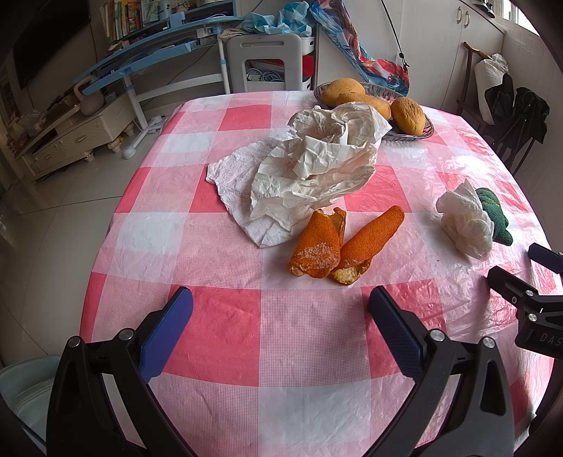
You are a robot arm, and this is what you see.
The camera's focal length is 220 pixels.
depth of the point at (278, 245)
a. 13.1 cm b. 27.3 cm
a.
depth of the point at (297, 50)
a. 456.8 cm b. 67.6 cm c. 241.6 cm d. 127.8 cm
b.
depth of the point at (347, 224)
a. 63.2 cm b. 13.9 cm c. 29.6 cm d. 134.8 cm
b.
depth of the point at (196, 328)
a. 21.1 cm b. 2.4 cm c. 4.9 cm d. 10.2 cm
d.
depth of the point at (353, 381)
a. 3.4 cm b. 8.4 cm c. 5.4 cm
b.
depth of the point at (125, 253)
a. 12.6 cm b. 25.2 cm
a.
